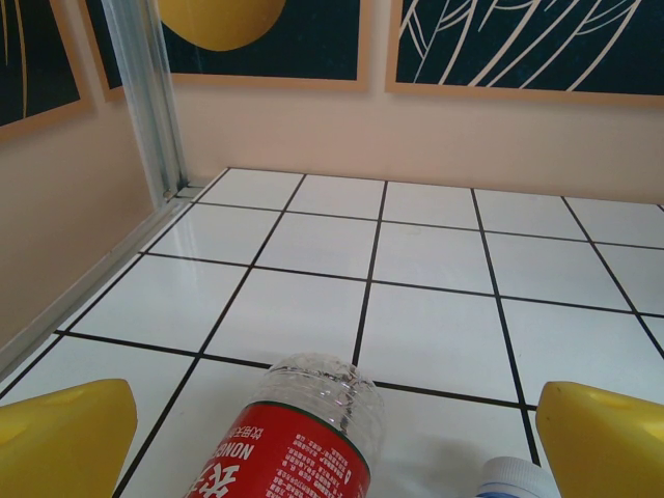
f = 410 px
* **d(the red-labelled bottle at pixel 301,446, the pale cap at pixel 514,479):** 0.088 meters
* **estimated depth of the pale cap at pixel 514,479:** 0.162 meters
* **depth order the red-labelled bottle at pixel 301,446 vs pixel 201,429 - farther:** Pixel 201,429
* **depth at pixel 349,126:** 0.471 meters
* **closer to camera (pixel 563,172 vs pixel 419,377):** Pixel 419,377
* **measured distance pixel 641,284 to pixel 349,126:** 0.320 meters
* **nearer to lens (pixel 641,284 / pixel 322,140):** Pixel 641,284
